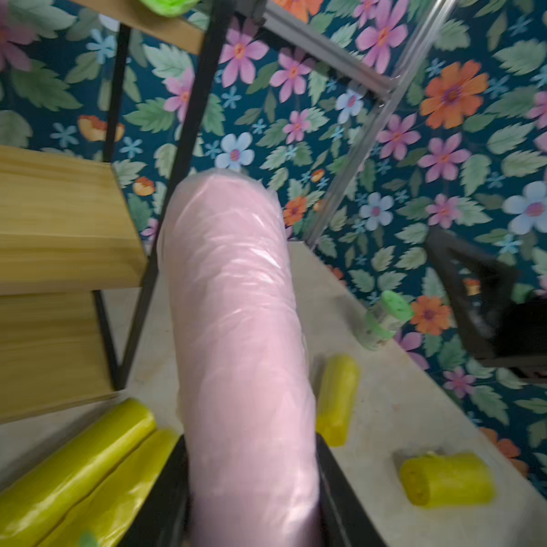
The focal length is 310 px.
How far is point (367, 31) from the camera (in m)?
0.588
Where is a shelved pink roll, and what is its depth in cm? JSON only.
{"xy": [247, 401], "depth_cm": 7.4}
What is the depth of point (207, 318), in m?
0.085
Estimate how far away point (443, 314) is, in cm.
70.3
